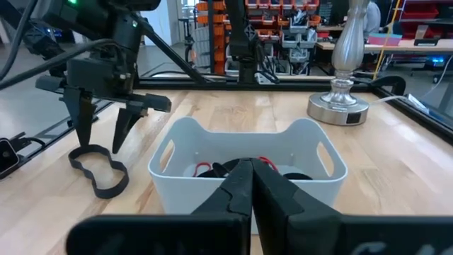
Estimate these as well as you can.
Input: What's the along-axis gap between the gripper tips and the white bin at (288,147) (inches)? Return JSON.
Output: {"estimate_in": 7.6}
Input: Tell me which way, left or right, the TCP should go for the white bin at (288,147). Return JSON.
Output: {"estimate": "right"}
